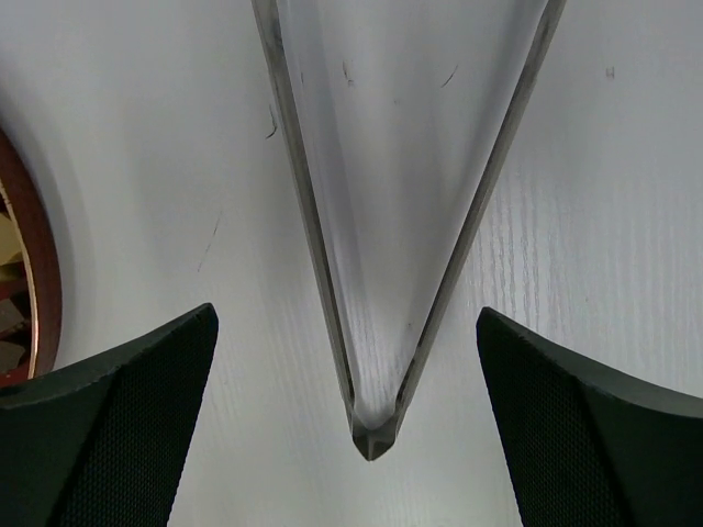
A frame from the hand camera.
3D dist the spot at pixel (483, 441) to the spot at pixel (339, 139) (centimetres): 17.2
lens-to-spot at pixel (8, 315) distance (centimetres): 21.9
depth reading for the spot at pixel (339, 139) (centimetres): 20.3
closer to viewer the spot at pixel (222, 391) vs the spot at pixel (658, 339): spot at pixel (658, 339)
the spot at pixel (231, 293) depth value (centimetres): 22.6
